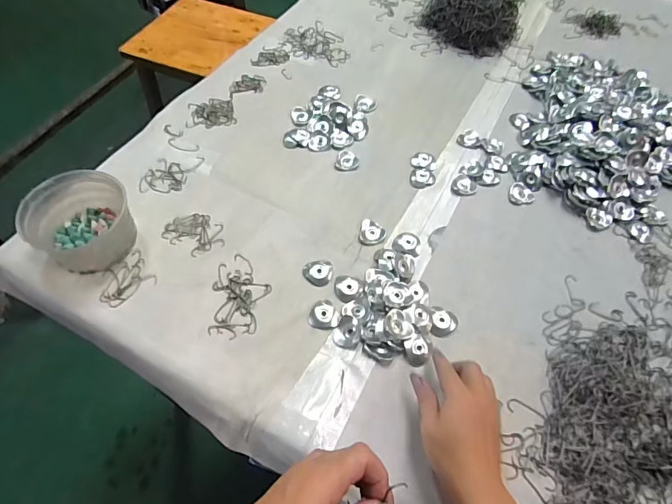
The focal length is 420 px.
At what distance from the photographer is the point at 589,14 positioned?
2.963 feet

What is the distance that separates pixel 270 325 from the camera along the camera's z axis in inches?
19.06

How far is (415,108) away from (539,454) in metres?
0.53

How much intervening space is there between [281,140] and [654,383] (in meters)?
0.58

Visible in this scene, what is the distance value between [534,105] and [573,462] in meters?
0.57

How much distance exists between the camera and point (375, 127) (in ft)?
2.21

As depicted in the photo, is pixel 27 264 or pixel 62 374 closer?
pixel 27 264

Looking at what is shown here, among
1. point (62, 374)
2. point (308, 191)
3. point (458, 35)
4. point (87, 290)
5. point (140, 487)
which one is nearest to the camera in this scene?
point (87, 290)

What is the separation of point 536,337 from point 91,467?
116.7cm

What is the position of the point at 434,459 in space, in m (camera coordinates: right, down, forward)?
(0.088, 0.185, 0.373)

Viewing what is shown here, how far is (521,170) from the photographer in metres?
0.63

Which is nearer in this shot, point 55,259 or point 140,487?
point 55,259

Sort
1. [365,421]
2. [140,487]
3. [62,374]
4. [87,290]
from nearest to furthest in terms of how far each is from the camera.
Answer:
[365,421] → [87,290] → [140,487] → [62,374]

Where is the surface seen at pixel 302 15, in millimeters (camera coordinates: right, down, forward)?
(-69, -482, 856)

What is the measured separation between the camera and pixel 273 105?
69.0 centimetres

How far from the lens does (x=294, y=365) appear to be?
1.511 ft

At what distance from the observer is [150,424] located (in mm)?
1144

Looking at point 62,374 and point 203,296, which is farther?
point 62,374

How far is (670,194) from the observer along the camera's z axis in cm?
63.2

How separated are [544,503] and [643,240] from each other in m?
0.39

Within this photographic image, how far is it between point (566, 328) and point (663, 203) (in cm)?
29.0

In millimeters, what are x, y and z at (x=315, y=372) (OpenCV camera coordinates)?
(-23, 131, 459)

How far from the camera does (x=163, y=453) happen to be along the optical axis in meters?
1.11
